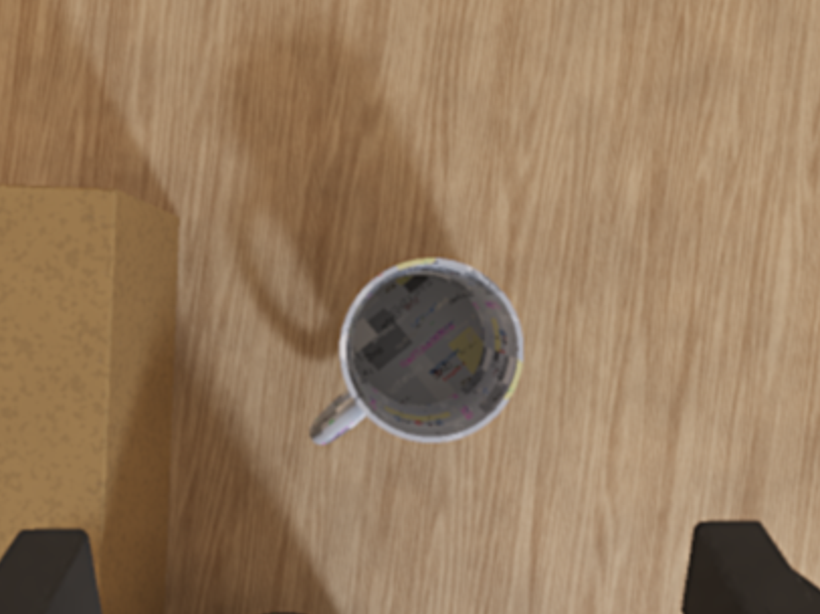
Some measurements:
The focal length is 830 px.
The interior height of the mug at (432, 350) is 9 centimeters.
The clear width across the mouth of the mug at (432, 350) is 7 centimeters.
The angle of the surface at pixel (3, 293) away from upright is 90°.
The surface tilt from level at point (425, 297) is 0°.
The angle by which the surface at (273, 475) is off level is 0°.
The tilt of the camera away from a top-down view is 3°.
